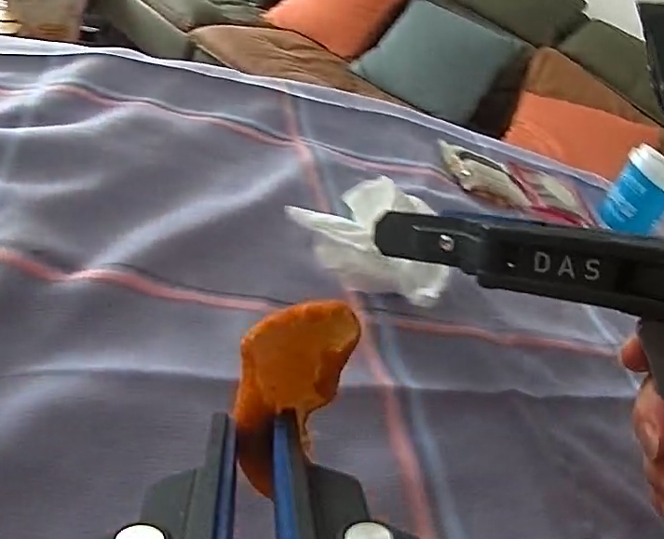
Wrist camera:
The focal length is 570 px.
How far is the point at (77,232) from where the picture was taken? Round it. Reply in plain English. From the viewpoint of this photo, the point at (77,232) is 21 cm away.
i need the depth for the orange peel at pixel (298,369)
Round it. Reply in plain English. Along the camera's viewing axis, the orange peel at pixel (298,369) is 12 cm out.
does the blue can at pixel (643,191) sit closer to the lens than the point at (624,13) does
Write 1 for yes and 0 for no. 1
Taking depth into account, what's the distance between the orange peel at pixel (298,369) and the blue can at pixel (643,191)? Round it. Reply in plain English. The actual distance between the orange peel at pixel (298,369) and the blue can at pixel (643,191) is close to 44 cm.
Which is the far one, the point at (389,42) or the point at (137,412)? Reply in plain English. In terms of distance to the camera, between the point at (389,42) and the point at (137,412) the larger belongs to the point at (389,42).
What depth does the camera see the point at (183,33) at? Round it. Reply in plain English. In this image, the depth of the point at (183,33) is roughly 167 cm.
Check if the point at (9,501) is closer to camera than the point at (275,248). Write 1 for yes and 0 for no. 1
